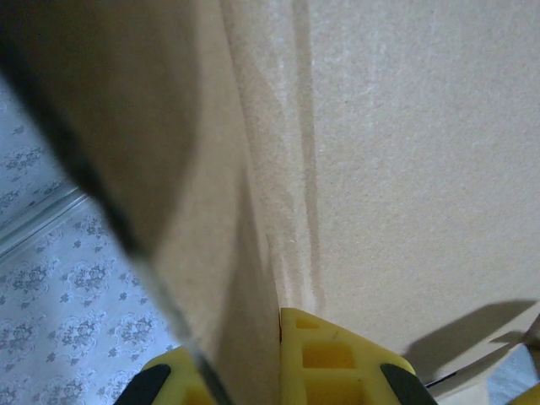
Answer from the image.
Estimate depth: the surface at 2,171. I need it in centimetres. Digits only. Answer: 40.1
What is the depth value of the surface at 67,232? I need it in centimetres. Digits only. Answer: 54.6
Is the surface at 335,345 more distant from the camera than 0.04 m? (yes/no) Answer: Yes
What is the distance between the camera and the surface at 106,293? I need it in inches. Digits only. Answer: 21.2
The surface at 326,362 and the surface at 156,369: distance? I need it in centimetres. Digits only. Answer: 3.5
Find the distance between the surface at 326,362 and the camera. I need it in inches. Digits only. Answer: 2.8
